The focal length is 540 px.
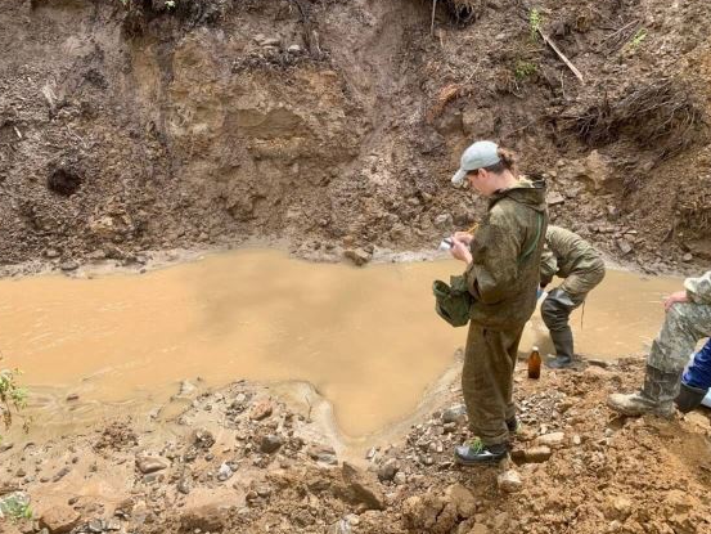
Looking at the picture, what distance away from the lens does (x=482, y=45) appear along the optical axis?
7.84m

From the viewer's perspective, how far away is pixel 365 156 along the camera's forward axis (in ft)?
25.0

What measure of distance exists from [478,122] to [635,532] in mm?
6025

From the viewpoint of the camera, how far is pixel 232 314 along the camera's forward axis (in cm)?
559

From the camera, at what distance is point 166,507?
319cm

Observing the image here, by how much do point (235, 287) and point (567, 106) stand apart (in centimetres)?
503

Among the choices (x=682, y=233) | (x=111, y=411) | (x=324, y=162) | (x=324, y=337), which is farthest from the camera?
(x=324, y=162)

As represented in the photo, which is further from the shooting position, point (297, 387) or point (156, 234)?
point (156, 234)

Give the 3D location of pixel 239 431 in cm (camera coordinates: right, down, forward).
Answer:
(-83, 118, 388)

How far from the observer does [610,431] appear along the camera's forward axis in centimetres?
289

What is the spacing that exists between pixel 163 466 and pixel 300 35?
608 cm

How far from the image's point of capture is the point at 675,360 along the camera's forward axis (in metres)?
2.69

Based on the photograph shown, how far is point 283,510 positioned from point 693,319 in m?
2.34

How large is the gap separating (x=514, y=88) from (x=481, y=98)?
49 cm

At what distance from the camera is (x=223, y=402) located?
425 cm

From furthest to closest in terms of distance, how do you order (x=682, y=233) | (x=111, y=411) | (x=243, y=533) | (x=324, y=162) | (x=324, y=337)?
(x=324, y=162) → (x=682, y=233) → (x=324, y=337) → (x=111, y=411) → (x=243, y=533)

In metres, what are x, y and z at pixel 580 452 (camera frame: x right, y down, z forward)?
(1.17, 0.96, 2.84)

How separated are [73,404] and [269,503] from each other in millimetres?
2231

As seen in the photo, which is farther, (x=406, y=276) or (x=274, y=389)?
(x=406, y=276)

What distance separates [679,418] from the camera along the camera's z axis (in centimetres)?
290

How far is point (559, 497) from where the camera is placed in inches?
101

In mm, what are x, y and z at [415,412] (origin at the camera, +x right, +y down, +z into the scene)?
(458, 1105, 4137)

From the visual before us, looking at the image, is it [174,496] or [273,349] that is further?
[273,349]
